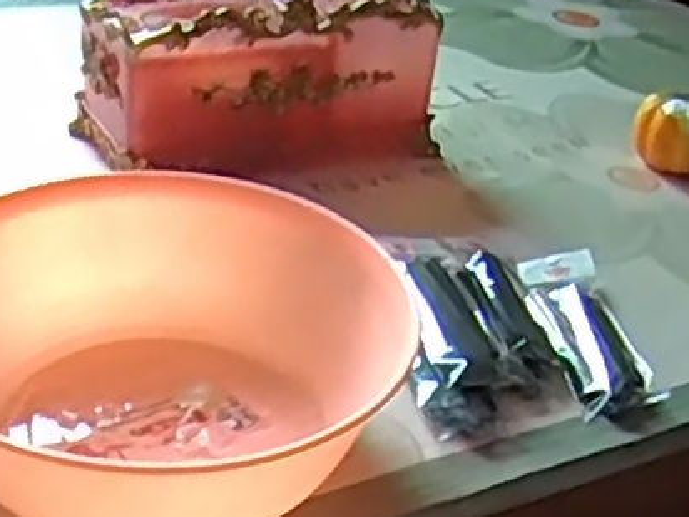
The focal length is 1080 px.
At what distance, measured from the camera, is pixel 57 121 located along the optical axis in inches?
34.47

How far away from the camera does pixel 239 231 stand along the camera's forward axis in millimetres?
592

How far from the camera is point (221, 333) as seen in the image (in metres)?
0.592

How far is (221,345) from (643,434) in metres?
0.236

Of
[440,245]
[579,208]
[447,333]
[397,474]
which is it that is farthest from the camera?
[579,208]

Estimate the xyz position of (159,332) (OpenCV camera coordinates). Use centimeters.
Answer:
(-10.2, 4.1, 59.3)

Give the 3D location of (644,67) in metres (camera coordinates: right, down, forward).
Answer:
(0.313, -0.199, 1.127)

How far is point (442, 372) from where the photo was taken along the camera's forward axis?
1.955 ft

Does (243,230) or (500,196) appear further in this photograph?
(500,196)

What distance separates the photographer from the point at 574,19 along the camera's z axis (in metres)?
1.231

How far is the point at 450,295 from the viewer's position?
65.6cm

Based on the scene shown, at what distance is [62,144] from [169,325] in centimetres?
30.5

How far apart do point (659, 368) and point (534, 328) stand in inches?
5.17

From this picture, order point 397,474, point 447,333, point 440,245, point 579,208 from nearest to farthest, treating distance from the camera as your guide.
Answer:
point 397,474 < point 447,333 < point 440,245 < point 579,208

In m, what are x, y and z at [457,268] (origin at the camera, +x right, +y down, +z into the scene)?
(0.073, 0.006, 0.703)

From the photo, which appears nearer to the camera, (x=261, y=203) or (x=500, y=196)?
(x=261, y=203)

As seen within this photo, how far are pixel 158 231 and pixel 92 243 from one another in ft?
0.118

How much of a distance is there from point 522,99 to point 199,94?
34.9 cm

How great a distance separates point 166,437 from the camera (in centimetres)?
54.3

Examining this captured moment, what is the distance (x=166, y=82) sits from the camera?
0.748 m

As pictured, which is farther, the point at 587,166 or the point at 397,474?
the point at 587,166

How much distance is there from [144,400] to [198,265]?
0.266ft

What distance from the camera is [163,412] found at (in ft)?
1.828
